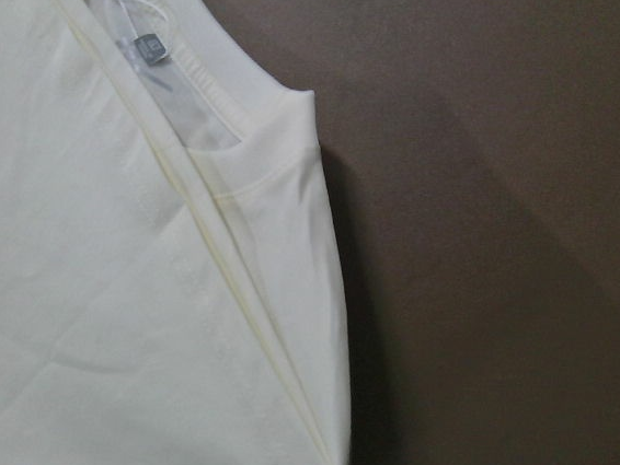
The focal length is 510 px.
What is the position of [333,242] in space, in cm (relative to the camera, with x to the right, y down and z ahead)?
(0.9, 0.4, 19.5)

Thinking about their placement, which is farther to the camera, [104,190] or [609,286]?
[104,190]

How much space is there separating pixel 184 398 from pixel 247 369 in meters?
0.036

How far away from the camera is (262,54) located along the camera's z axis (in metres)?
0.228

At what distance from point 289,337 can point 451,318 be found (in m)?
0.068

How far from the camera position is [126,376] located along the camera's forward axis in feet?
0.772

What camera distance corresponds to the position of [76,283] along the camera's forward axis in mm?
250

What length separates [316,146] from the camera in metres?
0.210

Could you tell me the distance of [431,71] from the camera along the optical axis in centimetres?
21.0

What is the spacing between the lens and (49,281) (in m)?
0.255

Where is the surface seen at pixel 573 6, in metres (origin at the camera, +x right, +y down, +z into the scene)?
(0.102, -0.088, 0.198)

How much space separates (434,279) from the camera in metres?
0.211

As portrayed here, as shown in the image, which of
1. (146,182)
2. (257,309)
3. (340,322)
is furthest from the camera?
(146,182)

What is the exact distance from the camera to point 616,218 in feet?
0.639

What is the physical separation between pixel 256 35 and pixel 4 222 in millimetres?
164

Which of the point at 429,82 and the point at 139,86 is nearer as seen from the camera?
the point at 429,82

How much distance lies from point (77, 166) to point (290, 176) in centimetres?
11.6

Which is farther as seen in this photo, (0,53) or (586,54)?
(0,53)

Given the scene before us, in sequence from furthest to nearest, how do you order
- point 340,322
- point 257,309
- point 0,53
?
point 0,53 > point 257,309 > point 340,322

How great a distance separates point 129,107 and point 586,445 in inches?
9.61

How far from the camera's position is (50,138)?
255mm

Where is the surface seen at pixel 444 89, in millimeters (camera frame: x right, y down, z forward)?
(55, -59, 209)

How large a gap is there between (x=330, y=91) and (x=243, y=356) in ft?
0.391
